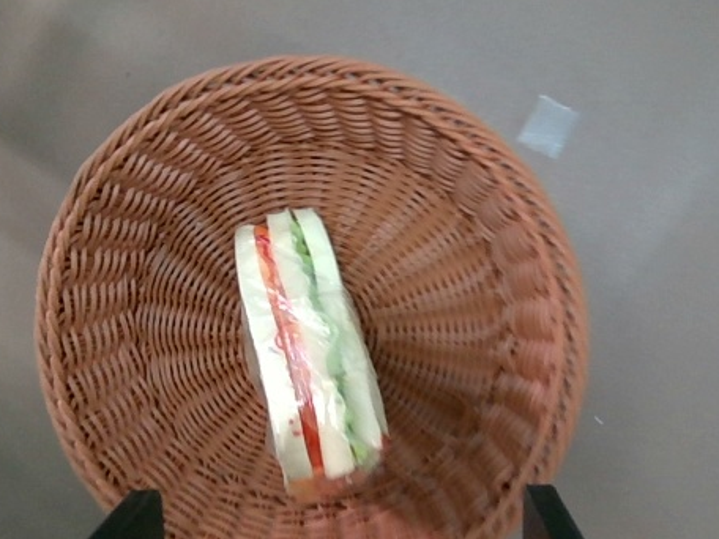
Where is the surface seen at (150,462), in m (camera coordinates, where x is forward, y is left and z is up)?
(0.363, 0.123, -0.114)

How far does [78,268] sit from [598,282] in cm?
29.6

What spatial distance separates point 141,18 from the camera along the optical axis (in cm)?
37.5

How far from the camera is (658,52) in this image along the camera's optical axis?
341 millimetres

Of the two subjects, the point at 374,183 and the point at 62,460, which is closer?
the point at 374,183

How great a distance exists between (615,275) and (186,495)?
28.4cm

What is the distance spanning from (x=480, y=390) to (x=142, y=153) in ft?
0.752

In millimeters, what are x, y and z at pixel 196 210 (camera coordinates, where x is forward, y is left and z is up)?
(367, 96, 35)

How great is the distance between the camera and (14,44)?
0.386 metres

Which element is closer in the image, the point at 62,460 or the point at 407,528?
the point at 407,528

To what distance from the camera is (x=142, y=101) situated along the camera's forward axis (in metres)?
0.379

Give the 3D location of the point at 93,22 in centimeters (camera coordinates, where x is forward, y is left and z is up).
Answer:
(37.8, 16.2, 15.0)

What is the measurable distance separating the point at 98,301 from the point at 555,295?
0.836 ft

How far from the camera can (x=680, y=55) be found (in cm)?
33.9

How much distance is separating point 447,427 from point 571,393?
0.083 meters

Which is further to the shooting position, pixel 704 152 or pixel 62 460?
pixel 62 460

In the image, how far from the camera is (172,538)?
346 millimetres

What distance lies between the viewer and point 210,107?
0.323m

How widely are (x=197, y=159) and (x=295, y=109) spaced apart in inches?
2.59

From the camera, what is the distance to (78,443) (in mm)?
339

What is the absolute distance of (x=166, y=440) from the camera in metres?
0.375
